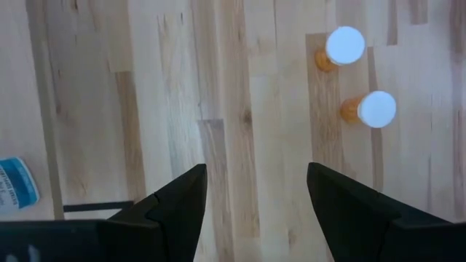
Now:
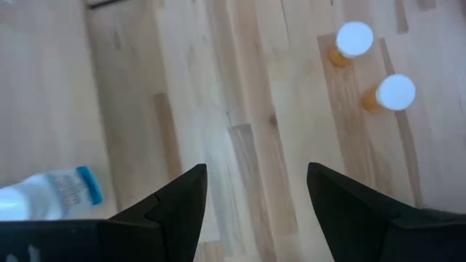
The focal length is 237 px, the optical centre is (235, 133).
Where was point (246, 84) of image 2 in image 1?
[223, 75]
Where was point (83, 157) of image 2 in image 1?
[15, 145]
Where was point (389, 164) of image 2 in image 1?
[357, 177]
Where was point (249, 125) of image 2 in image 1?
[221, 121]
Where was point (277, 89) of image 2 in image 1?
[256, 85]
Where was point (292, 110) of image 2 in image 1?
[269, 111]
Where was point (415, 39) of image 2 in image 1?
[402, 54]
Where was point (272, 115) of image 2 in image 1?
[248, 113]
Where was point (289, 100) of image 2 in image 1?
[267, 99]
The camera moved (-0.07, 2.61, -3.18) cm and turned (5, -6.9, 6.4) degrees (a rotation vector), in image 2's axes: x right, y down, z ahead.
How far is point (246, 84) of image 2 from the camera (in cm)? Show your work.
Match in image 1: (223, 75)
Lens distortion: small
Corrected for the turn = (223, 75) rotated by (-5, 6.9, -6.4) degrees = (246, 97)
Shift in y = 97 - 84 = 13 px
Pixels from centre = 97 - 133 = -36 px
Depth = (focal length * move down - pixels from centre * move ahead) / shift = (237 * 2.61 - (-36) * (-3.18)) / 13 = (618.57 - 114.48) / 13 = 504.09 / 13 = 38.8 cm
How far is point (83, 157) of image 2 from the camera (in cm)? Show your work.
Match in image 1: (15, 145)
Lens distortion: small
Corrected for the turn = (15, 145) rotated by (-5, 6.9, -6.4) degrees = (64, 185)
Shift in y = 185 - 157 = 28 px
Pixels from centre = 185 - 133 = 52 px
Depth = (focal length * move down - pixels from centre * move ahead) / shift = (237 * 2.61 - 52 * (-3.18)) / 28 = (618.57 - (-165.36)) / 28 = 783.93 / 28 = 28.0 cm
